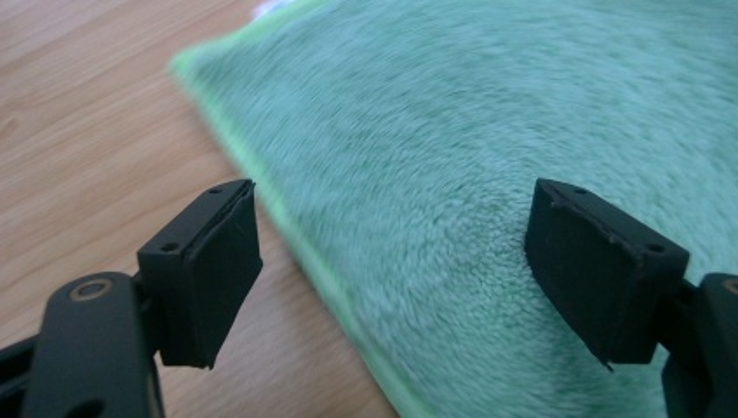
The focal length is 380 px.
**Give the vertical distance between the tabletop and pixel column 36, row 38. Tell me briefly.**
It's 0.0 cm up.

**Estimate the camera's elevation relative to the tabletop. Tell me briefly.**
The camera is at 10.8 cm.

